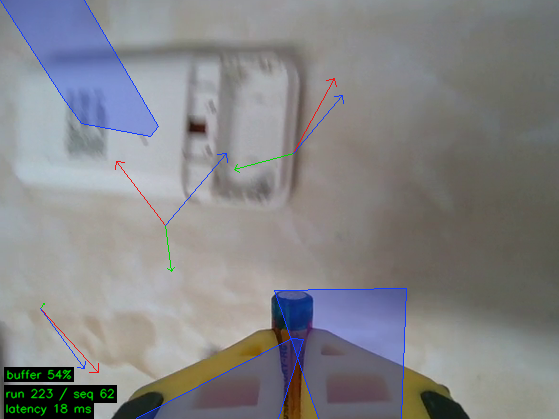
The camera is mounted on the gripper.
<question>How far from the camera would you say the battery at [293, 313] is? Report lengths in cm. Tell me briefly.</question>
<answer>8.7 cm.</answer>
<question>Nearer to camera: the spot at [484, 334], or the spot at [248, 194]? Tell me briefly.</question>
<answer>That would be the spot at [484, 334].</answer>
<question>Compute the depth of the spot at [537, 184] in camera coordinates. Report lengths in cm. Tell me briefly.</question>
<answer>Close to 11.2 cm.</answer>
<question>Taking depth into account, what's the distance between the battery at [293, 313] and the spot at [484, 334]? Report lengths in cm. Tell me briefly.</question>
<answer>Around 7.1 cm.</answer>
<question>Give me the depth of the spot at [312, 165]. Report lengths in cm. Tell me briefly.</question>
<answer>Looks like 13.7 cm.</answer>
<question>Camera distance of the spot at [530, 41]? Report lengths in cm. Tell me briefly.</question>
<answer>It's 11.3 cm away.</answer>
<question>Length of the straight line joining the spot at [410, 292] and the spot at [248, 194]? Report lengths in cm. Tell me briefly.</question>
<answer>Somewhere around 6.8 cm.</answer>
